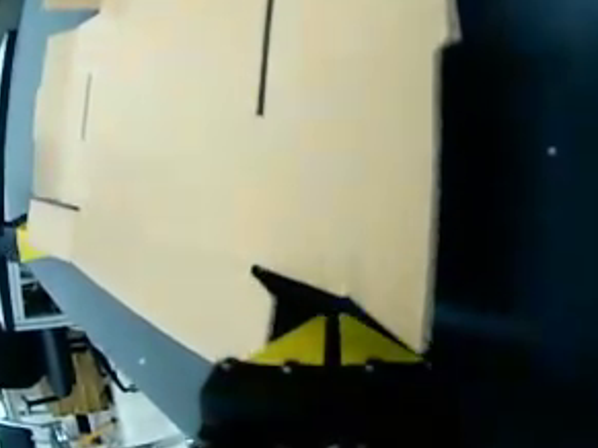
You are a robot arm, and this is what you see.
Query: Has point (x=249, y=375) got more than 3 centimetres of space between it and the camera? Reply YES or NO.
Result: YES
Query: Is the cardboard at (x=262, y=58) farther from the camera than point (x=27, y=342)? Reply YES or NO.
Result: NO
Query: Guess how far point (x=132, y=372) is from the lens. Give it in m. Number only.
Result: 0.228
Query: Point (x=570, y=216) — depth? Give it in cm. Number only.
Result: 7.2
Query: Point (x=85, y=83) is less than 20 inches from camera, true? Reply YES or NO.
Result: YES
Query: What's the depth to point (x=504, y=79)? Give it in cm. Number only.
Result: 7.8
